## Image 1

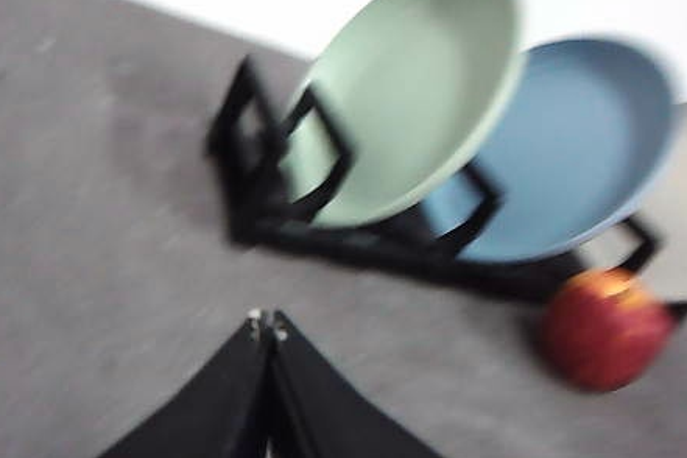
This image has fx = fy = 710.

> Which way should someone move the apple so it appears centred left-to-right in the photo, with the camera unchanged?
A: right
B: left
B
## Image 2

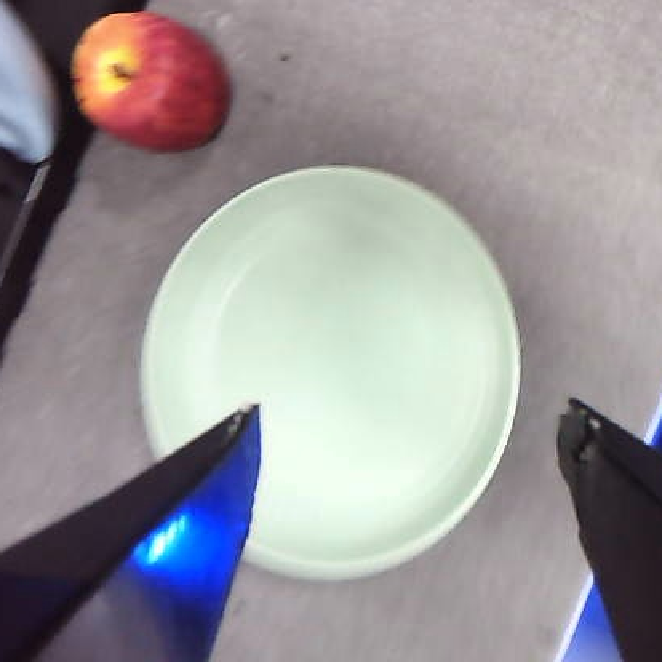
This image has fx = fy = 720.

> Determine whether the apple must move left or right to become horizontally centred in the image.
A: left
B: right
B
